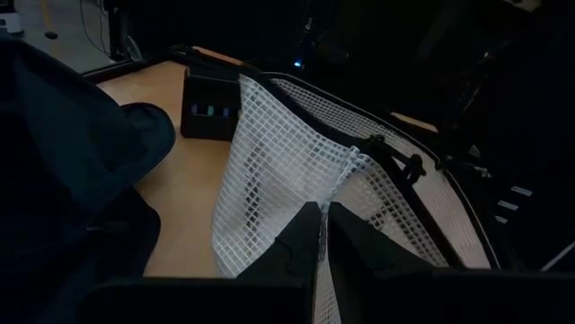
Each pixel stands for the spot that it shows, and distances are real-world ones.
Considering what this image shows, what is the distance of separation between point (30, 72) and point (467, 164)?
0.772 meters

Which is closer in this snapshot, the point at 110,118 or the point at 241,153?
the point at 241,153

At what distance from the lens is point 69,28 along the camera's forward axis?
2.753 meters

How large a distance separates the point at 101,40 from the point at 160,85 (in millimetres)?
2676

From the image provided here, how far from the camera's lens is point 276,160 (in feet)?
0.459

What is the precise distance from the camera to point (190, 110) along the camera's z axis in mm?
440

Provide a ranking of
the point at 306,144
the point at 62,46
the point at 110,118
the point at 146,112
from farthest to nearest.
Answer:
the point at 62,46 → the point at 146,112 → the point at 110,118 → the point at 306,144

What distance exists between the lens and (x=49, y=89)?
249 millimetres

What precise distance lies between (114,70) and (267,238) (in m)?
0.590

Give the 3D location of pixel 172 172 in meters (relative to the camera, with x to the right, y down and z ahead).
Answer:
(-0.159, 0.011, 0.393)

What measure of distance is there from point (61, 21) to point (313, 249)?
3768 mm

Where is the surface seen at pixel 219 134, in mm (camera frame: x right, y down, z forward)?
(-114, -48, 476)

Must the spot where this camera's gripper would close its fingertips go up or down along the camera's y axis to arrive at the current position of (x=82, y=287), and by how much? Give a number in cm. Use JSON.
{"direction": "down", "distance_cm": 7.7}

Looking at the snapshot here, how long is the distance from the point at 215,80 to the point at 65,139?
0.746 ft

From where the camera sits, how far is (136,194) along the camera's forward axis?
1.036 ft

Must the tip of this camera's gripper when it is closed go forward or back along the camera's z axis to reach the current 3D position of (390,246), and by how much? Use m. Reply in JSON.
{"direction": "back", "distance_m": 0.041}

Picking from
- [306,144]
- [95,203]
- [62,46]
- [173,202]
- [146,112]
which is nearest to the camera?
[306,144]

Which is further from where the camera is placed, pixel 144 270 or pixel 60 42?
pixel 60 42

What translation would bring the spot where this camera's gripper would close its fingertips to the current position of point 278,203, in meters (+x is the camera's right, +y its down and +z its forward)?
(-0.015, 0.000, 0.031)

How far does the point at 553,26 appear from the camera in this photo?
0.552 metres

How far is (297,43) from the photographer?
1392mm

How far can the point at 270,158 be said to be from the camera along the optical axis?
142mm

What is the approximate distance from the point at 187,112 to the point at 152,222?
19.7cm

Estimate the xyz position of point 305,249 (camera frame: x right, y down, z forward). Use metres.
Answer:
(0.004, 0.020, 0.067)

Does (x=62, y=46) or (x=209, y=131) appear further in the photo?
(x=62, y=46)

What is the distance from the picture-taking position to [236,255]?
0.483ft

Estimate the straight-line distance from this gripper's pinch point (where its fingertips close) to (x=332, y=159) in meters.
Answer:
0.026
